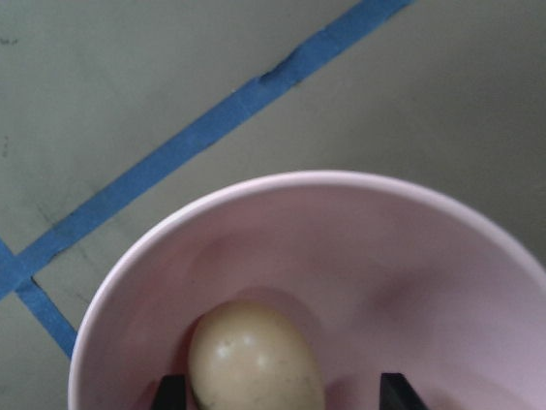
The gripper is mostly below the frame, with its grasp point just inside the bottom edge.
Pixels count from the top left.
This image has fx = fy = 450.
- To center the gripper on the egg, go left or right?
A) right
B) left
- B)
- How far away from the viewer does the egg sit?
A) 28.9 centimetres
B) 13.7 centimetres
C) 19.9 centimetres
- B)
- How far above or below the gripper's pointing line does the egg sit in the in-hand camera in cm?
- up 1.9 centimetres
